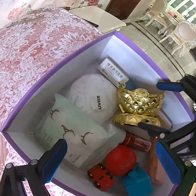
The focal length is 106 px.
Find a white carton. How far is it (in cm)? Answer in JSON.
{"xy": [112, 70], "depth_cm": 22.0}
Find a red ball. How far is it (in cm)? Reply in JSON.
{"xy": [121, 160], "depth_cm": 17.5}
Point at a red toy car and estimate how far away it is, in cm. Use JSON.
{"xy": [100, 177], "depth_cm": 16.3}
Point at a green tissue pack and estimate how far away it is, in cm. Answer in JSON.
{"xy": [71, 122], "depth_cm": 14.3}
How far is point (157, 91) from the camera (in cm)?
22.9
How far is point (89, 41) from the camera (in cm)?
26.9
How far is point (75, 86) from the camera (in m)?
0.190
